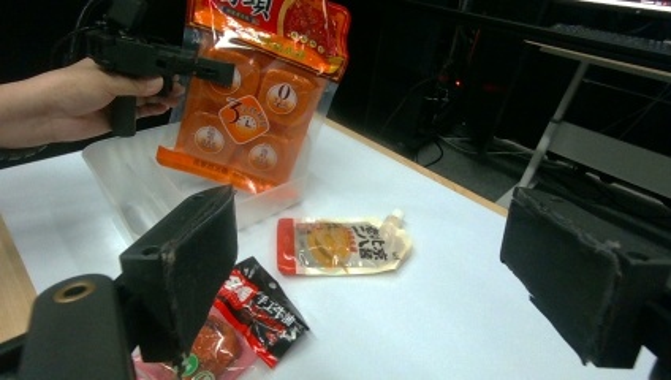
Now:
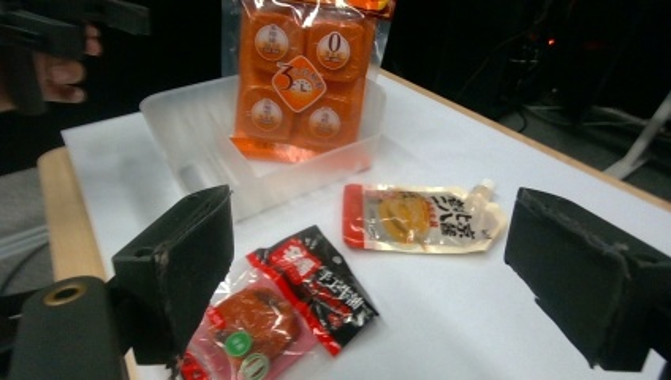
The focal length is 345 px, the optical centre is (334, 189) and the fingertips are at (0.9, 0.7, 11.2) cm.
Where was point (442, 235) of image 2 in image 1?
[360, 258]
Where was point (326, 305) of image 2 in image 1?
[264, 325]
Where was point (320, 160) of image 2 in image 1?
[257, 198]
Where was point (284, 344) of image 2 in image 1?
[227, 361]
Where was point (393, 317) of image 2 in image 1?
[321, 330]
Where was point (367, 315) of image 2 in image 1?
[299, 330]
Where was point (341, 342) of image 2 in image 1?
[277, 355]
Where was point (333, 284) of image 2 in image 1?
[269, 306]
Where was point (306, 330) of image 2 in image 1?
[246, 347]
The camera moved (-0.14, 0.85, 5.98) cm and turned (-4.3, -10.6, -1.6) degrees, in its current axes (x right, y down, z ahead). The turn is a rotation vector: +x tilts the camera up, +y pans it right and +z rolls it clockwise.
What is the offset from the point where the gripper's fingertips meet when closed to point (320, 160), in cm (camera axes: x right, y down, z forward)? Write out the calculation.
Match in image 1: (257, 198)
Lens distortion: small
Corrected for the turn = (257, 198) rotated by (4.3, 10.6, 1.6) degrees = (322, 171)
Shift in y = 171 - 160 = 11 px
Pixels from centre = 171 - 189 = -18 px
Depth = (focal length * move down - pixels from centre * move ahead) / shift = (345 * 0.85 - (-18) * 5.98) / 11 = (293.25 - (-107.64)) / 11 = 400.89 / 11 = 36.4 cm
Right of the camera = (x - centre x) * depth / focal length = (320 - 334) * 36.4 / 345 = -1.5 cm
Down from the camera = (y - centre y) * depth / focal length = (160 - 189) * 36.4 / 345 = -3.1 cm
Offset = (right, down, depth) - fingertips = (-1.5, -3.1, 36.4) - (0.9, 0.7, 11.2) = (-2.4, -3.8, 25.2) cm
If I closed now, would that point be between the fingertips? no
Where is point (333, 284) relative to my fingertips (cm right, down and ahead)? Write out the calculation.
Match in image 1: (269, 306)
Lens distortion: small
Corrected for the turn = (269, 306) rotated by (4.3, 10.6, 1.6) degrees = (332, 275)
Shift in y = 275 - 284 = -9 px, too small to triangulate
Depth by eye ~ 27.7 cm
Right of the camera = (x - centre x) * depth / focal length = (333 - 334) * 27.7 / 345 = -0.1 cm
Down from the camera = (y - centre y) * depth / focal length = (284 - 189) * 27.7 / 345 = 7.6 cm
Offset = (right, down, depth) - fingertips = (-0.1, 7.6, 27.7) - (0.9, 0.7, 11.2) = (-1.0, 6.9, 16.5) cm
If I closed now, would that point be between the fingertips? no
